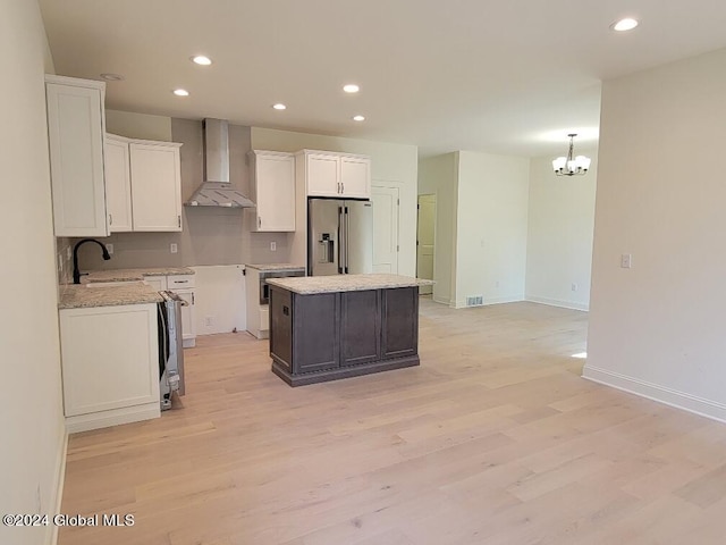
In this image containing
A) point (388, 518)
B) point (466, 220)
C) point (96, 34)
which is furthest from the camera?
point (466, 220)

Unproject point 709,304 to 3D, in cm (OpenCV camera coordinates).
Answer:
(260, 24, 343)

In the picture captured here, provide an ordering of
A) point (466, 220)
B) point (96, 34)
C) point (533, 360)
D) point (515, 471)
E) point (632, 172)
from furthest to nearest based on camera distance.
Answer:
point (466, 220), point (533, 360), point (632, 172), point (96, 34), point (515, 471)

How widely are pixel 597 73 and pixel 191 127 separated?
14.6 feet

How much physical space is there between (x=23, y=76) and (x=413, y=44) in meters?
2.41

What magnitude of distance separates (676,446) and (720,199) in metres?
1.80

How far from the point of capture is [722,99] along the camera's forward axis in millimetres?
3297

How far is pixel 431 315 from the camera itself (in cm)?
741

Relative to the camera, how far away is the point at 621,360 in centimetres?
404

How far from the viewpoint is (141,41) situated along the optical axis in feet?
10.7

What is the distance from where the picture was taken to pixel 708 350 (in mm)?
3449

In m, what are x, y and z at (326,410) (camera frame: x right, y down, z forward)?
(-0.29, 1.07, 3.54)

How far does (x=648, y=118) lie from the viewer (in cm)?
374

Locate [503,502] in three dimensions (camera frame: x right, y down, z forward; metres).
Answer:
(0.72, 1.19, 2.36)

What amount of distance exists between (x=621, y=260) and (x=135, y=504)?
4.01 meters

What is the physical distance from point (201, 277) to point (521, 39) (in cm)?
446

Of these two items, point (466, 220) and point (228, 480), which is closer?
point (228, 480)

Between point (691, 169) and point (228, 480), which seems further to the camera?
point (691, 169)

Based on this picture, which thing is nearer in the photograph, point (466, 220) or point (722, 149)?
point (722, 149)

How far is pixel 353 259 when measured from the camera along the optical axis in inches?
243

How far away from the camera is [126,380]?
3227 mm

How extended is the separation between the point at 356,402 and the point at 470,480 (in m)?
1.33

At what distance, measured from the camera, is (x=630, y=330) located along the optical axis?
3.95 metres
